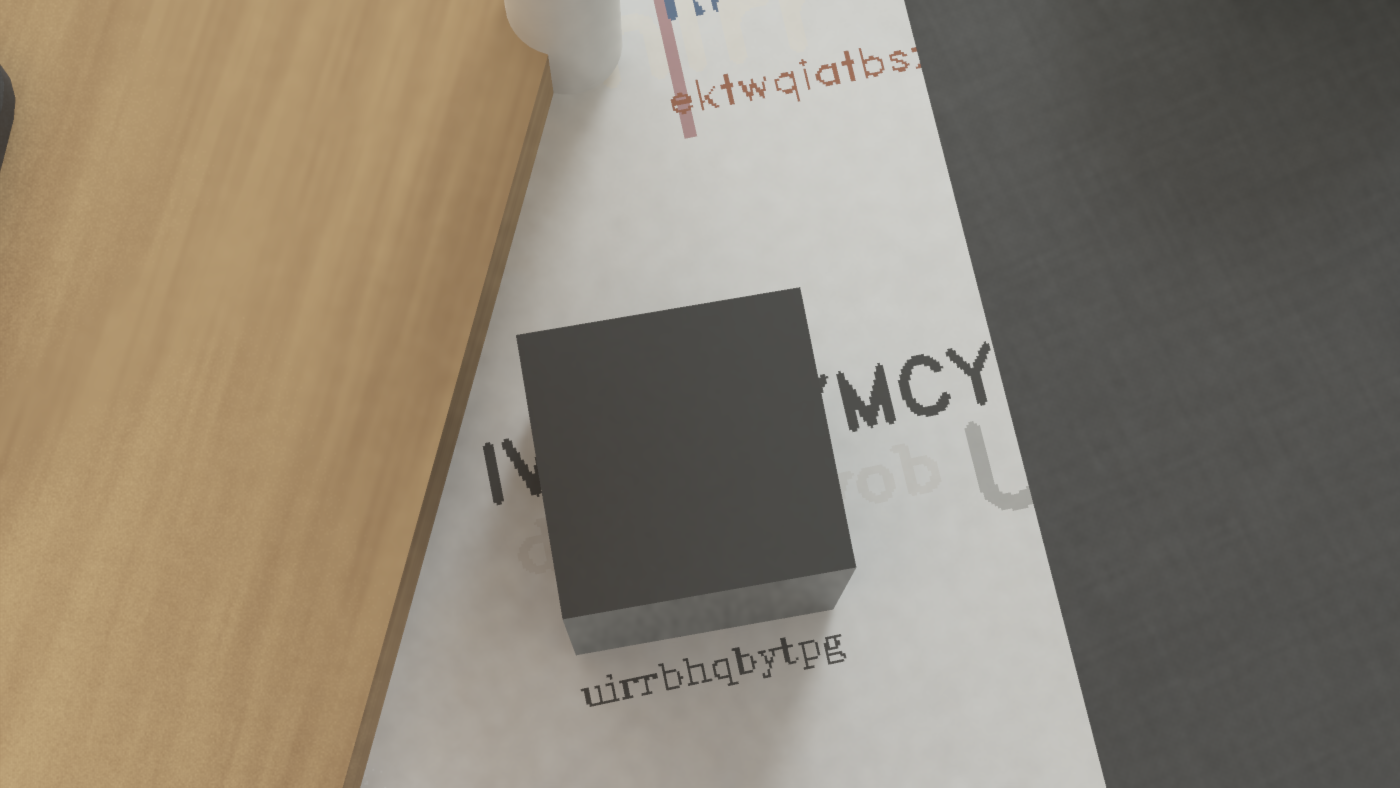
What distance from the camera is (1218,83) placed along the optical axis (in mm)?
305

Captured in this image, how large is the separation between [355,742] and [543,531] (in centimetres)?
4.1

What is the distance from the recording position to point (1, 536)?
271 millimetres

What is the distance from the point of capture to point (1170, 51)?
1.005 feet

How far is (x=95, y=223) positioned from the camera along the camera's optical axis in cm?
28.2

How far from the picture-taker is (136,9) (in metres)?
0.290

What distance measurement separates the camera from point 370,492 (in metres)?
0.273

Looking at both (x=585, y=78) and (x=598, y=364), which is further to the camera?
(x=585, y=78)

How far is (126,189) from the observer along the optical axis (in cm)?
28.3

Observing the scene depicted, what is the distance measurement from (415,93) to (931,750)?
117mm

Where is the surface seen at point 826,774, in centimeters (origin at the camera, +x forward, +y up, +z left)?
(27.9, -5.2, -1.7)

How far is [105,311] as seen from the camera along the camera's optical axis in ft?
0.915

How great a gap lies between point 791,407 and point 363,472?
0.199 ft

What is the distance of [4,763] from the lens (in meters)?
0.264

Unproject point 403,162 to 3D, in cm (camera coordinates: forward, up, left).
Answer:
(28.5, 3.2, 4.1)

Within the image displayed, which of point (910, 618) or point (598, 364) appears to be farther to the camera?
point (910, 618)

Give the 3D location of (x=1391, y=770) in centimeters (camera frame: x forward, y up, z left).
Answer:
(28.1, -5.2, -9.5)

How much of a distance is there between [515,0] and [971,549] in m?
0.099

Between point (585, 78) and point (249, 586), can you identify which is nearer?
point (249, 586)

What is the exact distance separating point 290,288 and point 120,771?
0.068 m
